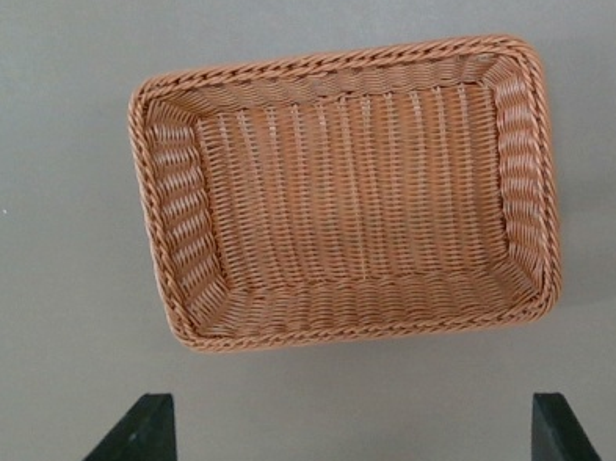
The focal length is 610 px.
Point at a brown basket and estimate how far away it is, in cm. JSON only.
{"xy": [340, 60], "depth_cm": 49.1}
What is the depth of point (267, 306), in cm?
56.7
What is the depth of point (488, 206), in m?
0.561
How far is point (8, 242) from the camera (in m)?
0.583
